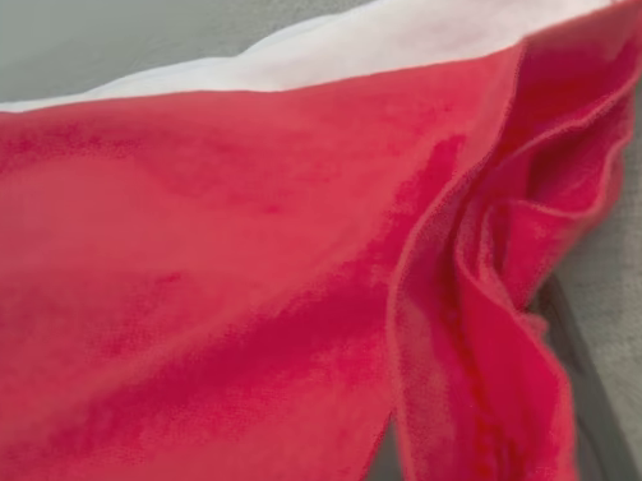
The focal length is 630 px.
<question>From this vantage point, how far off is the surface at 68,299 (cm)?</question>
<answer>14.2 cm</answer>
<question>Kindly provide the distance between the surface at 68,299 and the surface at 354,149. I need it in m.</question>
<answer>0.064 m</answer>
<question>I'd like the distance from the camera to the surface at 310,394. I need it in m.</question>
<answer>0.103 m</answer>
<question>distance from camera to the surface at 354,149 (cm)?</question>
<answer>13.4 cm</answer>
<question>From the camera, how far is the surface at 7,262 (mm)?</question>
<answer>162 mm</answer>
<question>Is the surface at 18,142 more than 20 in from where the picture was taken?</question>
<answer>no</answer>
